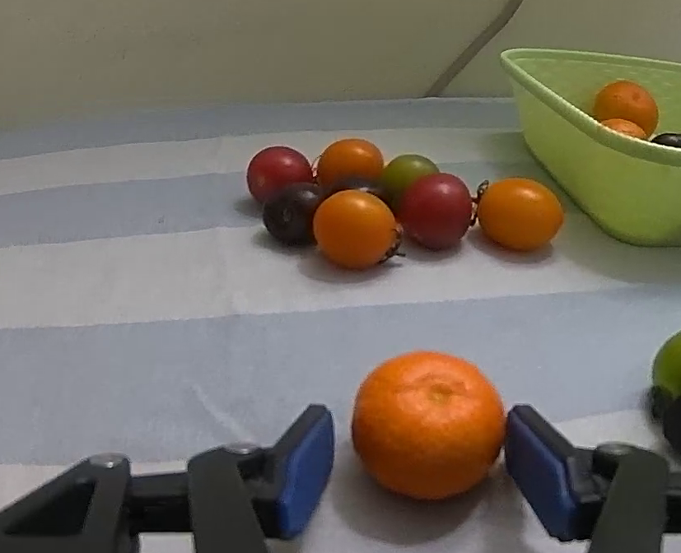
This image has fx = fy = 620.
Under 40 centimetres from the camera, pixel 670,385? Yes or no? Yes.
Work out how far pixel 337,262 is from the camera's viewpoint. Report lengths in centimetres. Roughly 24.1 centimetres.
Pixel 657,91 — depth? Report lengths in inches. Its depth is about 14.6 inches.
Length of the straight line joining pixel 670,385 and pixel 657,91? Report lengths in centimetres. Just about 28.7 centimetres.
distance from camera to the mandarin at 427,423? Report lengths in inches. Depth: 5.1 inches.
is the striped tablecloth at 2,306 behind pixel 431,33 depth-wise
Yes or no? No.
